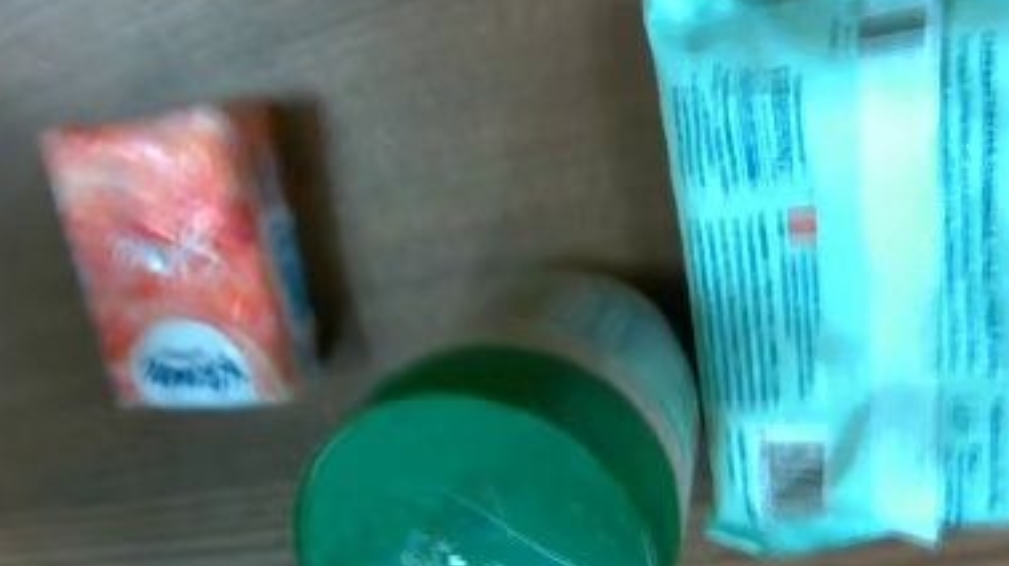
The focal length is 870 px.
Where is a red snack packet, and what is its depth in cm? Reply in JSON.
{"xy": [174, 212], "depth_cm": 20.5}
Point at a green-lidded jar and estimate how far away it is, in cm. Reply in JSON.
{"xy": [495, 489], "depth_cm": 13.8}
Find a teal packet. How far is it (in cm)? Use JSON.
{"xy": [879, 92], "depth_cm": 14.6}
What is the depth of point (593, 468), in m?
0.13
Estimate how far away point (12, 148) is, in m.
0.25
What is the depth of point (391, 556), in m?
0.15
